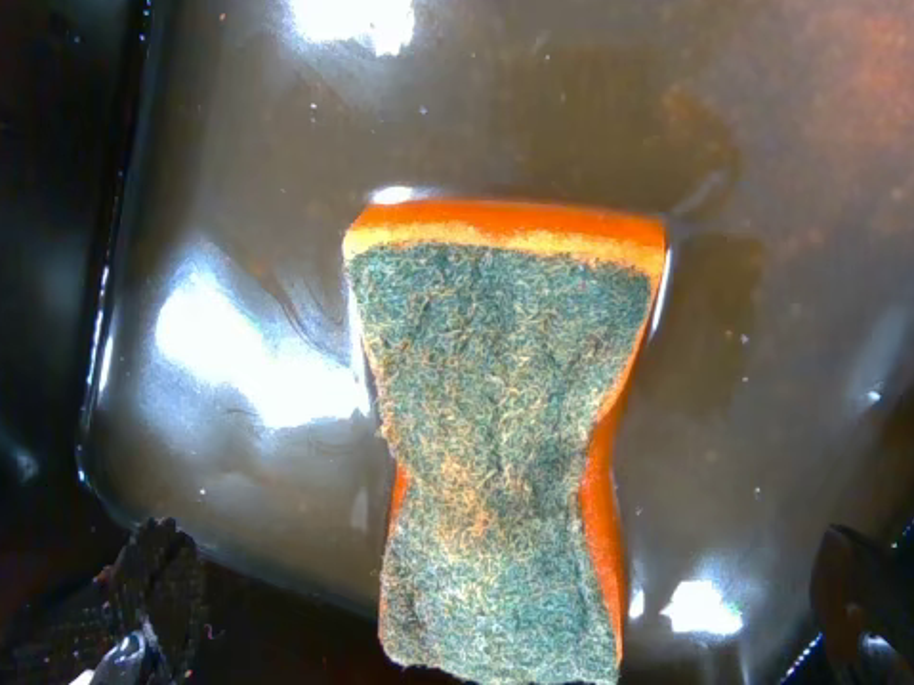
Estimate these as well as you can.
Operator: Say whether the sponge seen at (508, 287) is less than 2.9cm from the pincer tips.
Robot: No
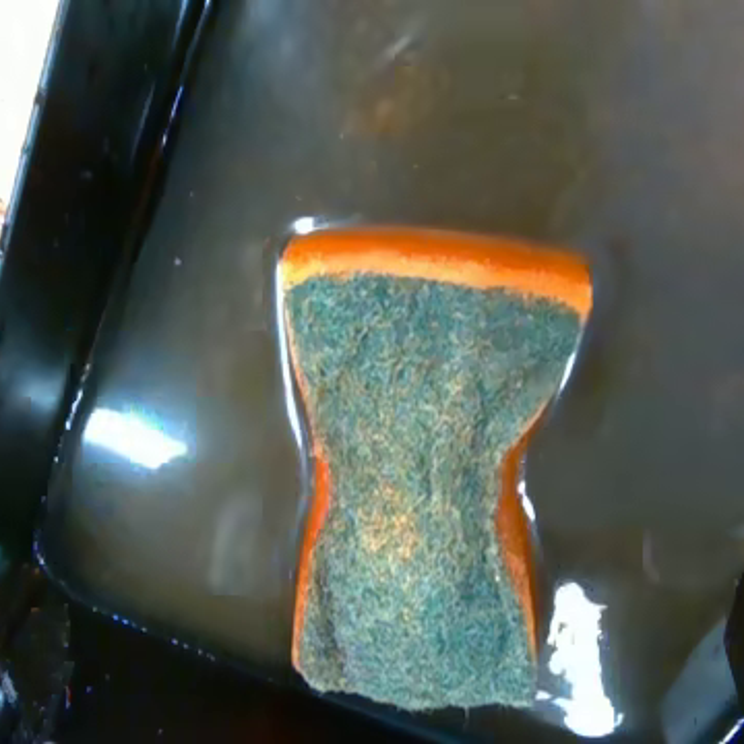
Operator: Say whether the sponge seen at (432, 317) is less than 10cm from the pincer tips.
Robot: Yes
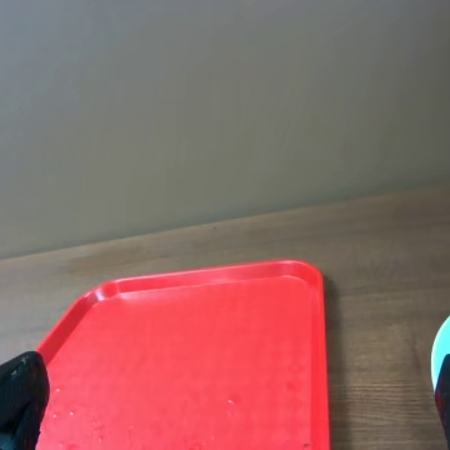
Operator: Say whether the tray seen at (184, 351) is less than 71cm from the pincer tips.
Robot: Yes
